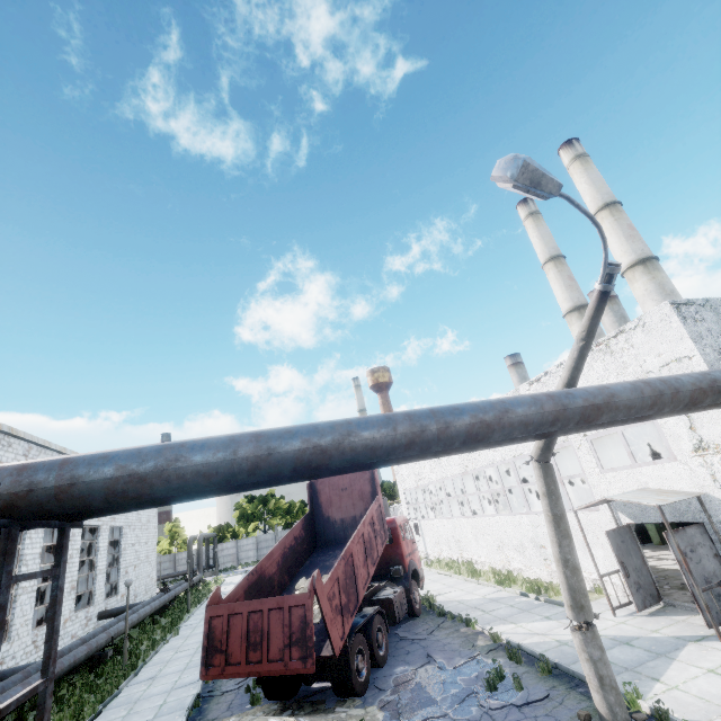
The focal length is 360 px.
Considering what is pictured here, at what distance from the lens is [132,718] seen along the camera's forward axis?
10.6 meters

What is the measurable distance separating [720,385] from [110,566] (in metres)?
39.6

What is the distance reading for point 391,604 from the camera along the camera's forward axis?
1188 cm

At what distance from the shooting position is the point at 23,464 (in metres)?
3.56

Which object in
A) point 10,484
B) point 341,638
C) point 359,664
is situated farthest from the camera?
point 359,664

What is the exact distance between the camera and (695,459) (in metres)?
9.70

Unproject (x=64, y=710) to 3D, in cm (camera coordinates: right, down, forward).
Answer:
(-930, 1100, 1134)

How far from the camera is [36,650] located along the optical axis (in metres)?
18.8

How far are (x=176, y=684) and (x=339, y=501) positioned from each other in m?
8.10

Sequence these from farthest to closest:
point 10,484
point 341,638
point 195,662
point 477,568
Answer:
1. point 477,568
2. point 195,662
3. point 341,638
4. point 10,484

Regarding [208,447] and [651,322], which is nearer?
[208,447]

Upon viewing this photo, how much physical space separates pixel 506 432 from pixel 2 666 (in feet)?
82.8

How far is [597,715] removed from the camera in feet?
22.0

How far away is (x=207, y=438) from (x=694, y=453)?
40.1 feet

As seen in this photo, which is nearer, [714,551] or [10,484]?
[10,484]

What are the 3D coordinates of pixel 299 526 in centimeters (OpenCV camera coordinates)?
(-232, 627, 1361)

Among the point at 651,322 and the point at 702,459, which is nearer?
the point at 702,459

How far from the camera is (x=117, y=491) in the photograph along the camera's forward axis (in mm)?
3619

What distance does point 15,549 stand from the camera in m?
3.44

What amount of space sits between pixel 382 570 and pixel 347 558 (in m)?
5.72

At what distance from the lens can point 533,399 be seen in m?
5.11

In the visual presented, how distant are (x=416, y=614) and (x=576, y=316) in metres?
31.9

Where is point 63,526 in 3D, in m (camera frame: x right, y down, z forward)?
(-3.51, 1.96, 4.26)
